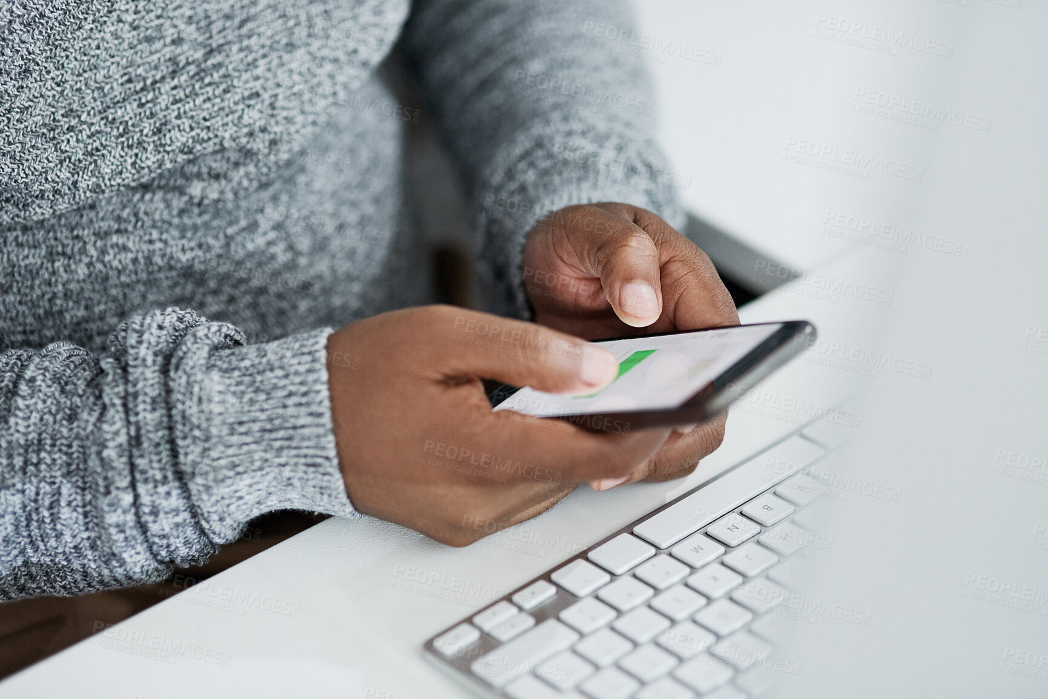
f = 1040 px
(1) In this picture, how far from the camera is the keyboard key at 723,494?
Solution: About 430 mm.
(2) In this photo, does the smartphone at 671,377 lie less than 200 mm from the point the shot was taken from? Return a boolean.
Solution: False
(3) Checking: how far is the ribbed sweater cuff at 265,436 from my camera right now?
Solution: 407 mm from the camera.
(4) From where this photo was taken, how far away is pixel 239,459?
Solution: 408 mm from the camera.
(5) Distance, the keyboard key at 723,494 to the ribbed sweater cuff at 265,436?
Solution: Just about 187 mm.
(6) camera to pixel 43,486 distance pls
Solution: I'd estimate 419 mm.
